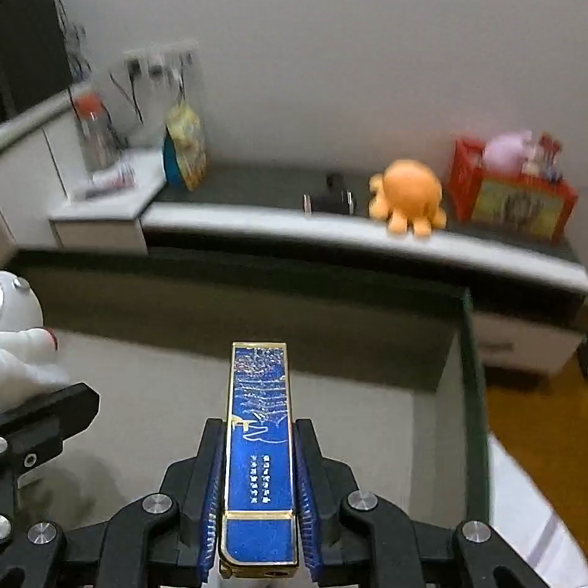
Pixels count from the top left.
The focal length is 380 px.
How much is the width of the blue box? About 19 mm.
